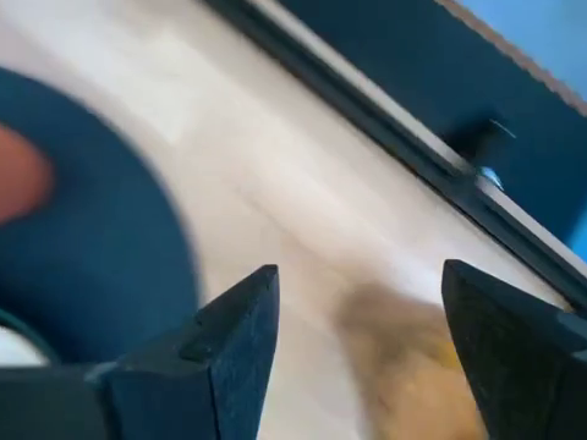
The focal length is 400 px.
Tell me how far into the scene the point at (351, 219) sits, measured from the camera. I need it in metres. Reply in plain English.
Close to 0.320 meters.

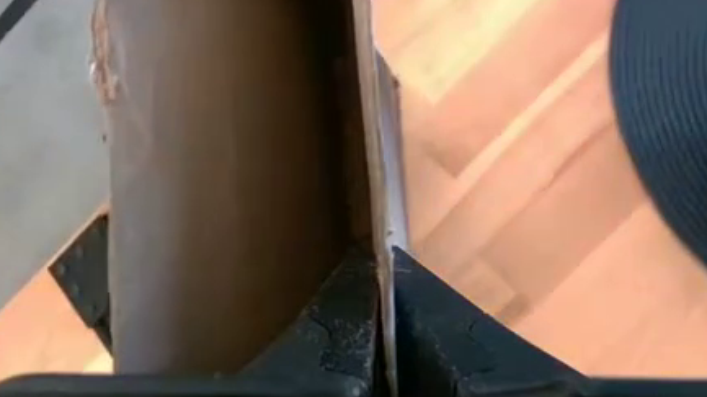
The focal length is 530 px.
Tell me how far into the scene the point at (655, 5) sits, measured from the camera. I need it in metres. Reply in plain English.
Close to 0.358 meters.

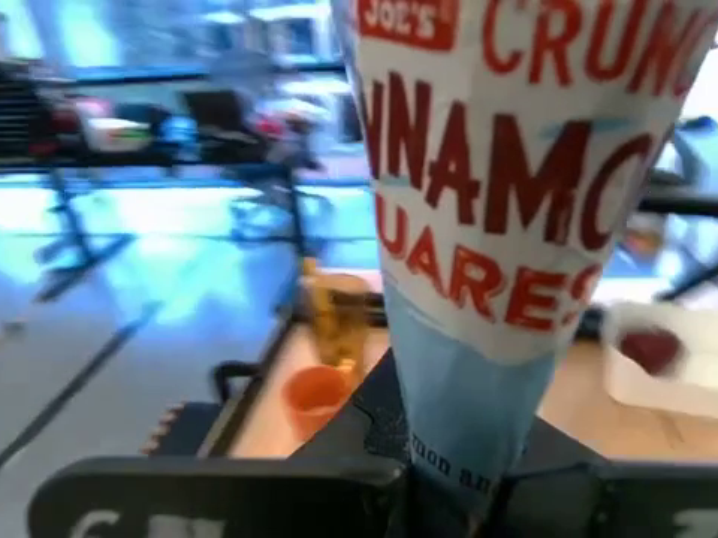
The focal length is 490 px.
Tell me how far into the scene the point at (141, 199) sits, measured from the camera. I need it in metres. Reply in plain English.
Close to 3.981 meters.

